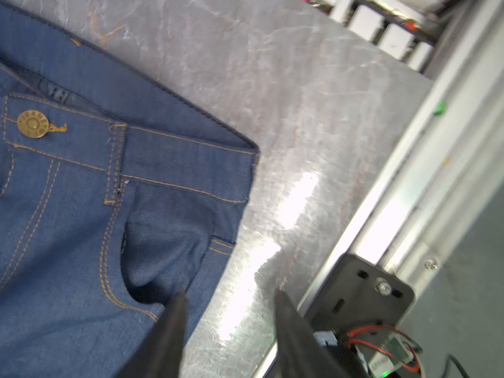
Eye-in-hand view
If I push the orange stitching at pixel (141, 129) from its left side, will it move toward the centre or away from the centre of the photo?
Toward the centre.

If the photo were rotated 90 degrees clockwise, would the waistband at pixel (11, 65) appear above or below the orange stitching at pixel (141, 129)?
Above.

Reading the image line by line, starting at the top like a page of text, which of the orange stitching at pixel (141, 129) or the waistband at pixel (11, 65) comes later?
The orange stitching.

